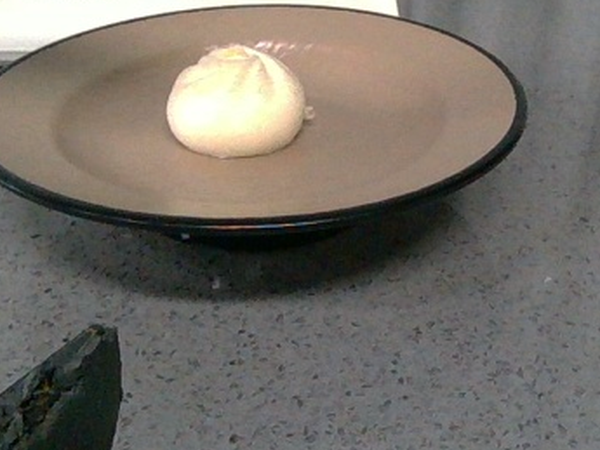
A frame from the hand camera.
How far am I from the plate seen at (420, 110), measured at the fingertips? Answer: approximately 0.220 metres
